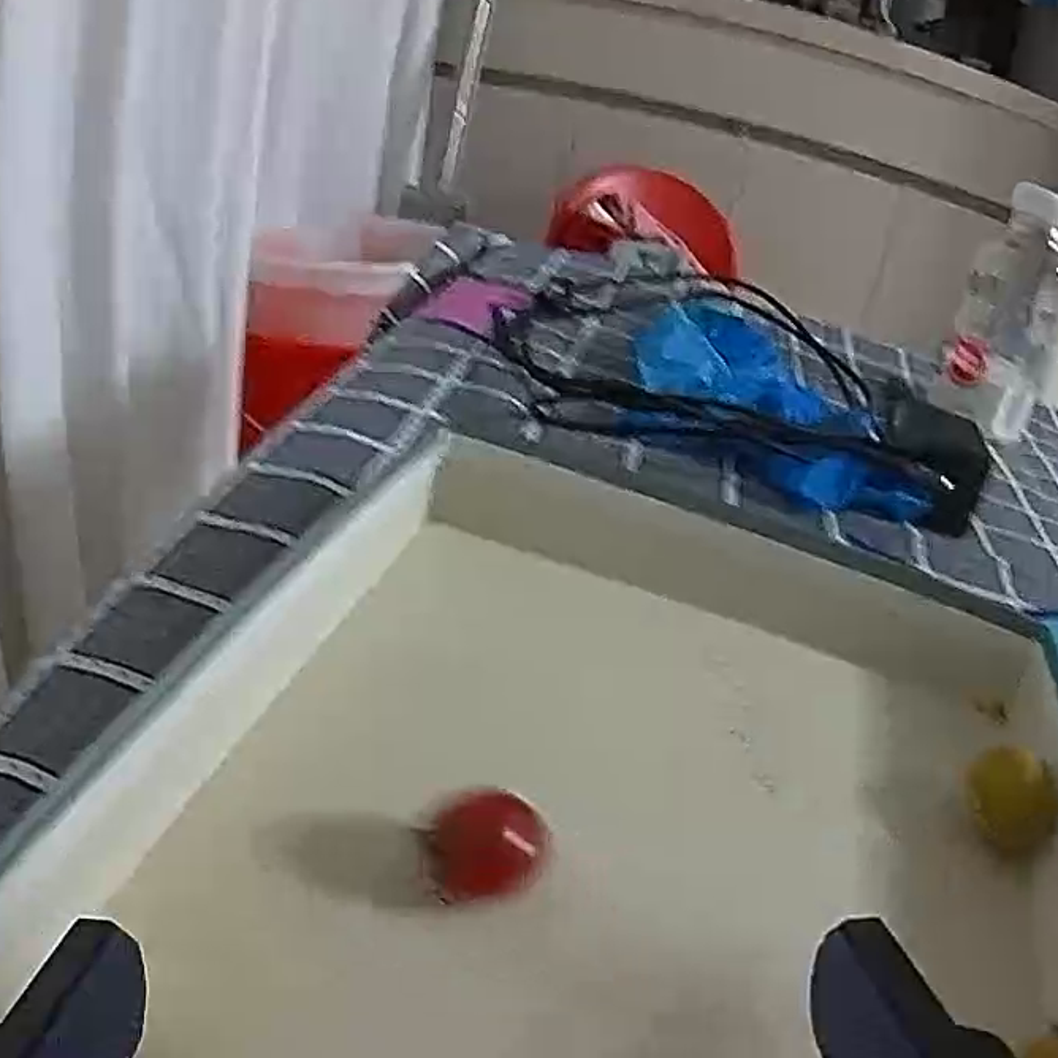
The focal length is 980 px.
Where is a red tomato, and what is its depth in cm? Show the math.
Location: (493, 841)
Edge pixels: (425, 860), (548, 829)
Apparent size = sqrt((548 - 425)^2 + (860 - 829)^2) = 127 px
Physical size: about 2.6 cm
Depth = focal length * physical size / apparent size = 980 * 2.6 / 127 = 20.1 cm
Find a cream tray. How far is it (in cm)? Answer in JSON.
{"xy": [342, 577], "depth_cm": 25.7}
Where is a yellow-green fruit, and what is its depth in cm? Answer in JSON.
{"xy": [1011, 799], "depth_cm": 22.3}
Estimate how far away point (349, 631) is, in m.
0.26
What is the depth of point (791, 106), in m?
1.35
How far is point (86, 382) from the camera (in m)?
0.72
